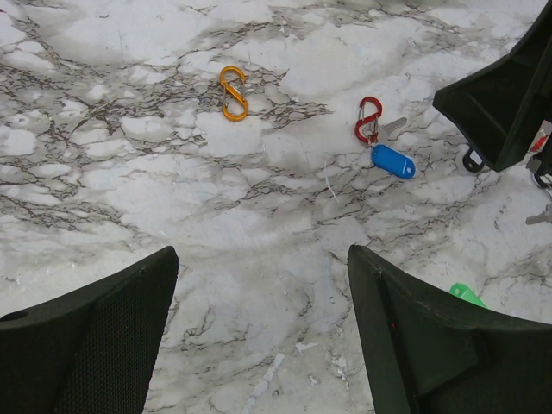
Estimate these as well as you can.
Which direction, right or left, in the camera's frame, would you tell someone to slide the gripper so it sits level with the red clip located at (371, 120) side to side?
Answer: right
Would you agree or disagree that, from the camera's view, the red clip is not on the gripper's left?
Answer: agree
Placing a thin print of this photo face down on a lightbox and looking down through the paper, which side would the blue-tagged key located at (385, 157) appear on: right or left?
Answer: left
